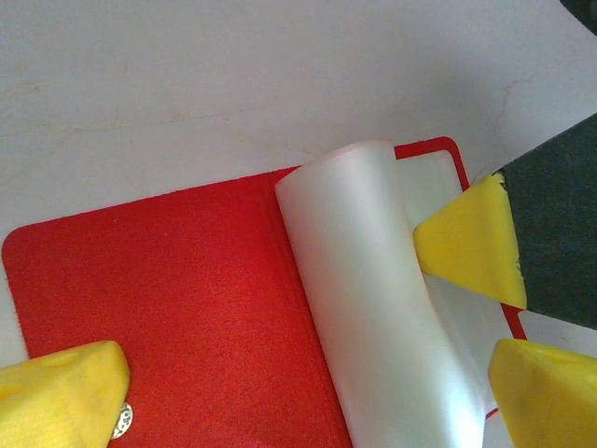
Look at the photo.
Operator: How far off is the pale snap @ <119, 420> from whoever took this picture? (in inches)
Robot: 3.7 inches.
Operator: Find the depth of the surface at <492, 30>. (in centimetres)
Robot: 18.6 centimetres.
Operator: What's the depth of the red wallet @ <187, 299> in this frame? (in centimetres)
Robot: 10.5 centimetres.
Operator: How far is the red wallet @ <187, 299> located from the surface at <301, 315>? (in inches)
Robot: 1.4 inches.
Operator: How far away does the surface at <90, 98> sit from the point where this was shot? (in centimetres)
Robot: 10.6 centimetres.
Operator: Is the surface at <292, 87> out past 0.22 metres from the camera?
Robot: Nope.
